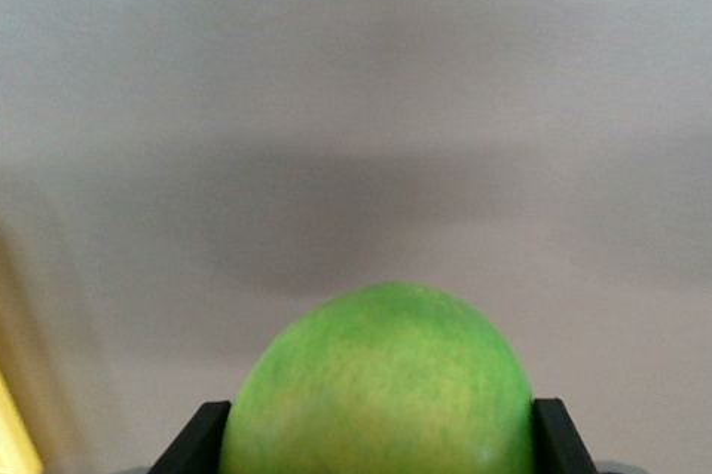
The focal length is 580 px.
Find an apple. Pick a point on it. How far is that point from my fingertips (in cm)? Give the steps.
Where the fingertips would meet: pixel (383, 415), depth ≈ 16.4 cm
Apple: pixel (379, 437), depth ≈ 11.3 cm
Ahead = object depth − fingertip depth = 11.3 − 16.4 = -5.1 cm
Right of the fingertips ≈ 0.3 cm
Down from the fingertips ≈ -1.4 cm
Total distance = √(ahead² + right² + down²) = √((-5.1)² + 0.3² + (-1.4)²) = 5.3 cm
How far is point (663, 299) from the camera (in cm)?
30.4
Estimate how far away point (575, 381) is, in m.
0.336
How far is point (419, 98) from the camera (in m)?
0.270
